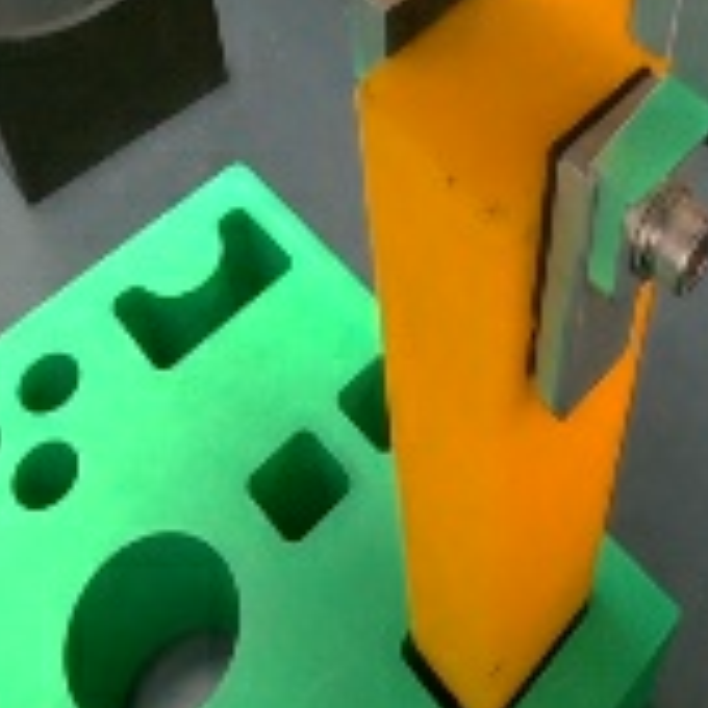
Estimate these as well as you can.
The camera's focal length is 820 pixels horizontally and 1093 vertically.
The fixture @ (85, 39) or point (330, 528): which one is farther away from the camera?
fixture @ (85, 39)
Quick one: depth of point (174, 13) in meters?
0.439
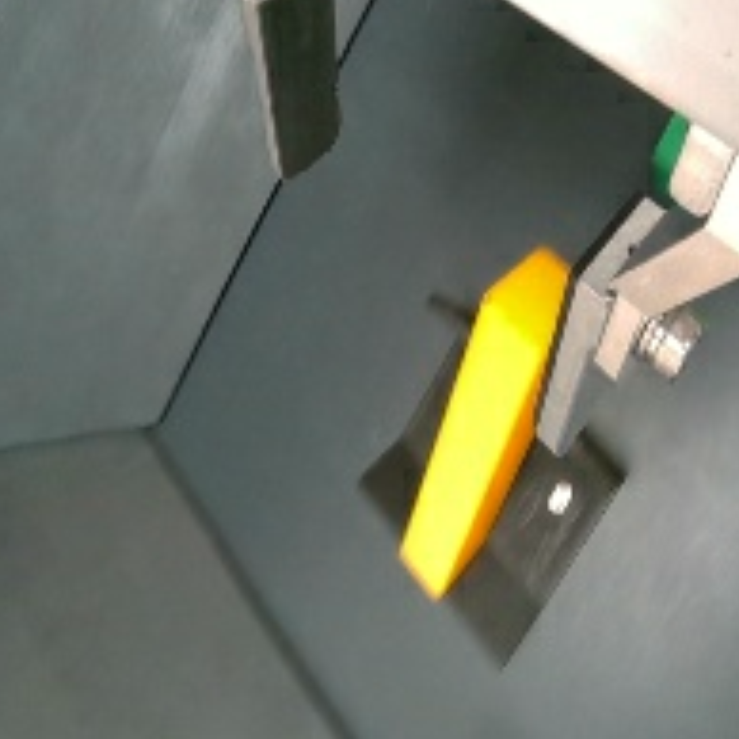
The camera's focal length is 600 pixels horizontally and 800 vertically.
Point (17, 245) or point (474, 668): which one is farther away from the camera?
point (17, 245)
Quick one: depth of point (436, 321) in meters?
0.396
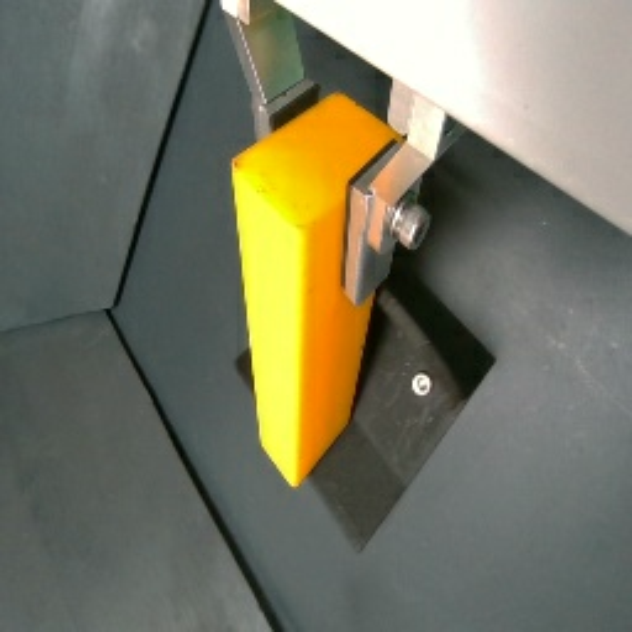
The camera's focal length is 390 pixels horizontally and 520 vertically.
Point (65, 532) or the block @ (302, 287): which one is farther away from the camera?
point (65, 532)
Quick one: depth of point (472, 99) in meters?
0.072
